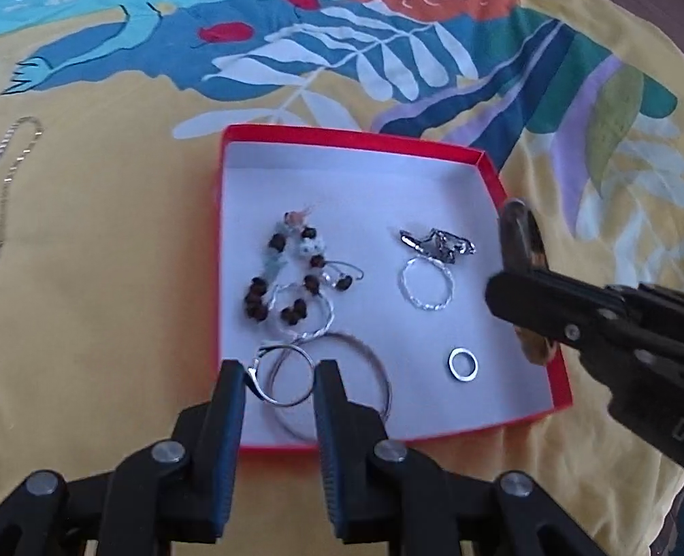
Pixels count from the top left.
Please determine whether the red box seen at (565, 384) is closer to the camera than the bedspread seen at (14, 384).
No
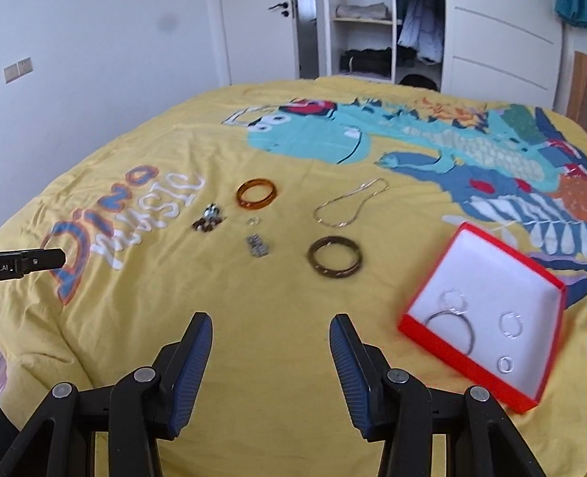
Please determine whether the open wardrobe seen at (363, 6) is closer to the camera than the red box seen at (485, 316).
No
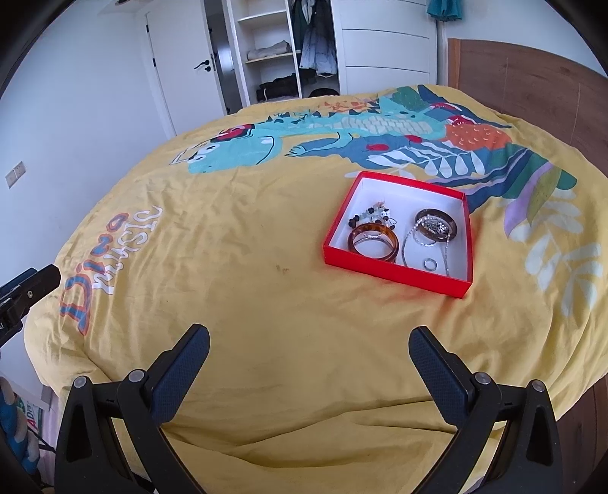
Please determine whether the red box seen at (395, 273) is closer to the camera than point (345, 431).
No
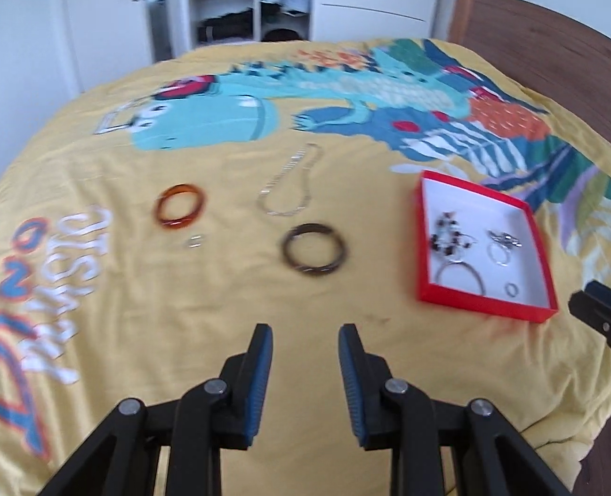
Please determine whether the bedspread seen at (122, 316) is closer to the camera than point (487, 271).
Yes
